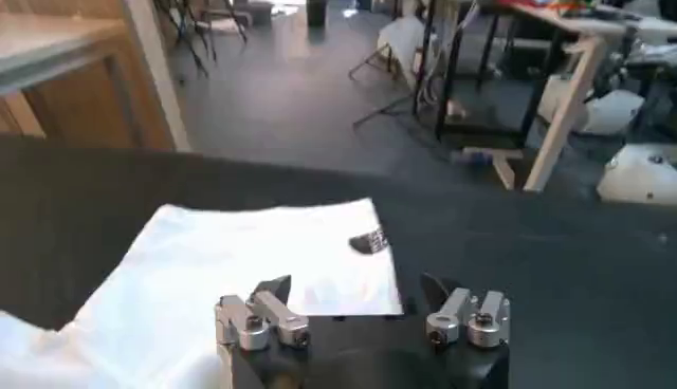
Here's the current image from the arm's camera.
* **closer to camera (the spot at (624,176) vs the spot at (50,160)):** The spot at (50,160)
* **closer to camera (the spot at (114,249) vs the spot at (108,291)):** The spot at (108,291)
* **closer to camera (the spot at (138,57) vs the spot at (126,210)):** The spot at (126,210)
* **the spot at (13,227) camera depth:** 271 mm
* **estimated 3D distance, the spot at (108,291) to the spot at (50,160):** 223 mm
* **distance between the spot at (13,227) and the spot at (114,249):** 94 mm
